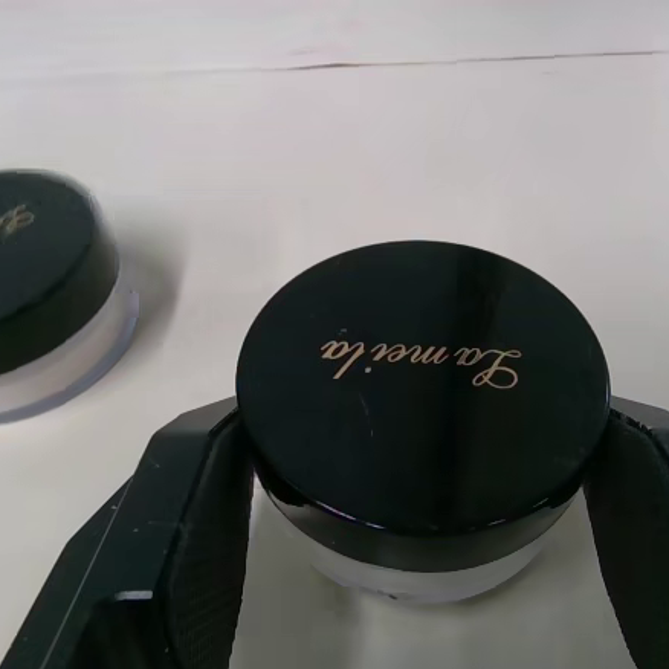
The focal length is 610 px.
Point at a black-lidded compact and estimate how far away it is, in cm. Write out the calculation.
Location: (423, 413)
Edge pixels: (249, 333), (572, 495)
Size in the image = sqrt((572 - 249)**2 + (495 - 333)**2) = 361 px
Physical size ~ 4.9 cm
Distance from the camera = focal length * physical size / size in the image = 610 * 4.9 / 361 = 8.3 cm
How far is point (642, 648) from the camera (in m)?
0.07
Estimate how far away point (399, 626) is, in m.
0.09
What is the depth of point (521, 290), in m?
0.09
